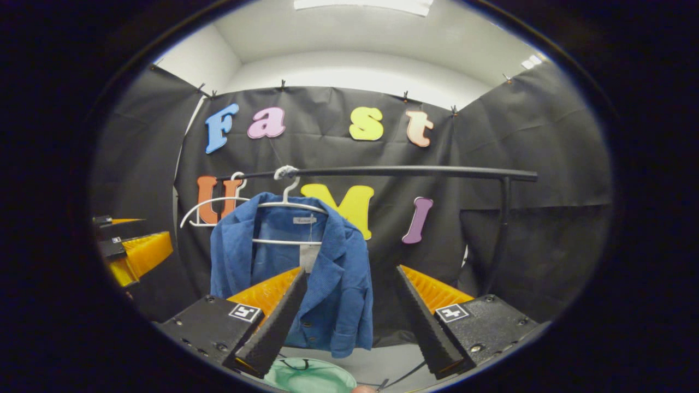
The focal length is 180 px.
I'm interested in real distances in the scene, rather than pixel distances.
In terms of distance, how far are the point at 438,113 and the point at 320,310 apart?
136.3cm

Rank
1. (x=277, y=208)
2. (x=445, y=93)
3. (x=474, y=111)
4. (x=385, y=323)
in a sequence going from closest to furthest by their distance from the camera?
(x=277, y=208)
(x=474, y=111)
(x=385, y=323)
(x=445, y=93)

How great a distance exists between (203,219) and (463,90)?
2624 mm

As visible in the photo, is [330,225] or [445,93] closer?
[330,225]

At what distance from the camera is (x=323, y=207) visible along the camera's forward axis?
0.373 meters

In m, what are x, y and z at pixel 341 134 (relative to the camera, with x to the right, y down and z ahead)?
(-0.055, -0.392, 0.845)

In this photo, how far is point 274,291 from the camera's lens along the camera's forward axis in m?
0.103

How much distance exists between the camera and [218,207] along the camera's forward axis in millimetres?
680

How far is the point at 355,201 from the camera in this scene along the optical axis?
0.823 meters

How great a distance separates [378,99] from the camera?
896 millimetres

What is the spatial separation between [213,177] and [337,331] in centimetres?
93.9

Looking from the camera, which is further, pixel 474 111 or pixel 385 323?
pixel 385 323

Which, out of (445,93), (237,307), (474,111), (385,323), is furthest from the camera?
(445,93)

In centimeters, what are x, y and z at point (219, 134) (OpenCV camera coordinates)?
(-74.0, -42.3, 69.8)

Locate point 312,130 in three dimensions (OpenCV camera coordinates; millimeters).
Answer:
(-201, -411, 818)

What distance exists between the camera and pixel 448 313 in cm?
6.3

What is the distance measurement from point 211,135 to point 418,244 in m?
1.393

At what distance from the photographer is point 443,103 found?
3.546ft

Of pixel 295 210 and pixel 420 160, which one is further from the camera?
pixel 420 160

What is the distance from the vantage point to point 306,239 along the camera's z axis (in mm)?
375

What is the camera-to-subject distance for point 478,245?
73.2 cm

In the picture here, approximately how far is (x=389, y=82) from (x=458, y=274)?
1.654 m

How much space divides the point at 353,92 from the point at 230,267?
3.627ft
